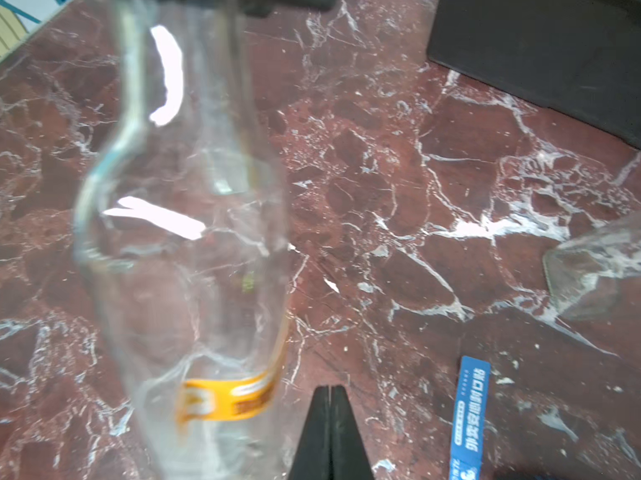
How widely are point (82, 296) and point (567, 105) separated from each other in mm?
463

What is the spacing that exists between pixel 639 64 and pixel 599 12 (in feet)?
0.166

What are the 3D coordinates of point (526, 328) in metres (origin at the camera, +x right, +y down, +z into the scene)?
(0.159, 0.064, 0.214)

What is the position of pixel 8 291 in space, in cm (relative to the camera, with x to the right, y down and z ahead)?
(-27.6, 4.3, 25.6)

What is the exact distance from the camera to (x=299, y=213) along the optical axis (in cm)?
25.8

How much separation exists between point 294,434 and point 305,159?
215mm

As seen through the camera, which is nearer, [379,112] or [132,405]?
[132,405]

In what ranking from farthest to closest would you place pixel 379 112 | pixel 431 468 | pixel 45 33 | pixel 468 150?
1. pixel 45 33
2. pixel 379 112
3. pixel 468 150
4. pixel 431 468

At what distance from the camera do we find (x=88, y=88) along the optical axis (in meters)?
0.323

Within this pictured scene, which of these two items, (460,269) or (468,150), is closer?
(460,269)

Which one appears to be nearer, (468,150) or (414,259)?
(414,259)

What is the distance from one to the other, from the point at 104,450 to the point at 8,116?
34.5 centimetres

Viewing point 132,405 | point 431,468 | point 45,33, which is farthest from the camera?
point 45,33

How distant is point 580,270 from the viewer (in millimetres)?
221

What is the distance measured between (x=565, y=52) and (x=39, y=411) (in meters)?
0.489

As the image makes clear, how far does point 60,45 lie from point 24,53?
0.044 m

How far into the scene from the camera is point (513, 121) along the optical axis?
10.64 inches

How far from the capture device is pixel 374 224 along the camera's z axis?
0.249 metres

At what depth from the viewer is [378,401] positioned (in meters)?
0.207

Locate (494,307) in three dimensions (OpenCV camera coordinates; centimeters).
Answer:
(13.8, 5.0, 22.0)

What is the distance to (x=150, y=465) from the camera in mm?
208

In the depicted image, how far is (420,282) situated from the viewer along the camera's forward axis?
0.757 ft

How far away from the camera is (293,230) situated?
25.3 centimetres
